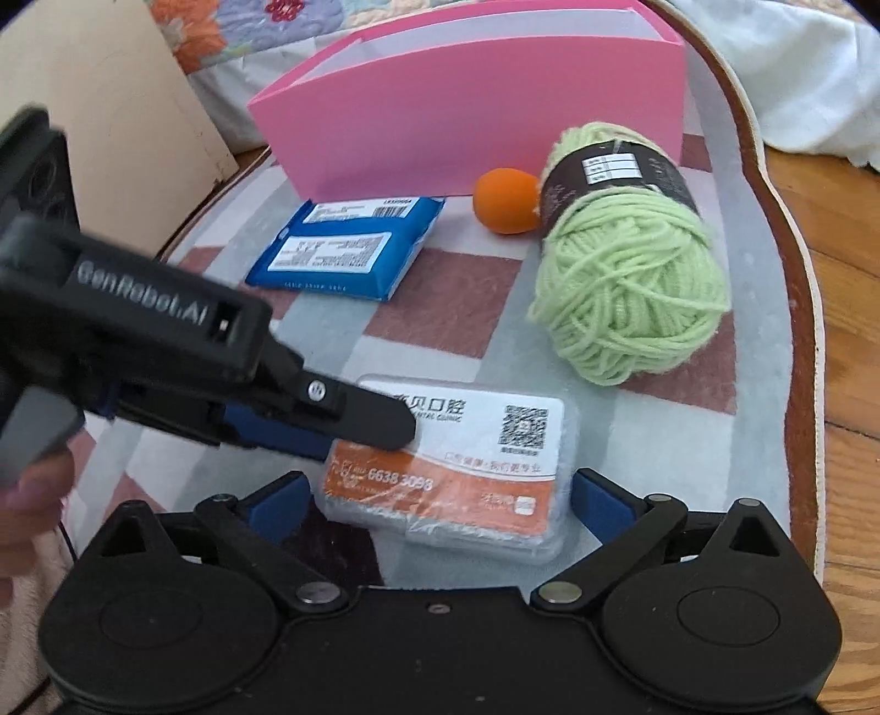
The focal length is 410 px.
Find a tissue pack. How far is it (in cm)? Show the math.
Position in the image: (449, 473)
Endpoints: (436, 545), (458, 385)
Apparent size = sqrt((458 - 436)^2 + (545 - 385)^2) = 162 px
Real size: about 5.4 cm
Depth = focal length * real size / apparent size = 410 * 5.4 / 162 = 13.7 cm
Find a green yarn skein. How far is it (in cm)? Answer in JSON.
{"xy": [627, 292], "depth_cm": 11.3}
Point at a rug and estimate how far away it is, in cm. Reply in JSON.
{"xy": [737, 341], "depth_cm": 15.9}
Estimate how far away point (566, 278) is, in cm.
12.2
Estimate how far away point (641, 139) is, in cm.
14.8
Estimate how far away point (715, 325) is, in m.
0.12
